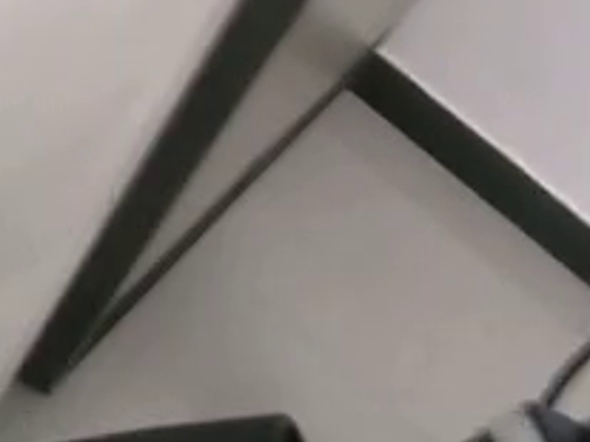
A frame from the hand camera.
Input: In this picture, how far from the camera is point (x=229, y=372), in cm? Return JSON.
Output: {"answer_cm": 91.6}
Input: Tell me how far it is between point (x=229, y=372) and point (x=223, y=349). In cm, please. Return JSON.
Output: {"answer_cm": 2.7}
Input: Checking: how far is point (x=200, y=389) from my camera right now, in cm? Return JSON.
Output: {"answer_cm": 89.4}
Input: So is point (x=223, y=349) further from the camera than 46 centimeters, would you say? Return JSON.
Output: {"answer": true}
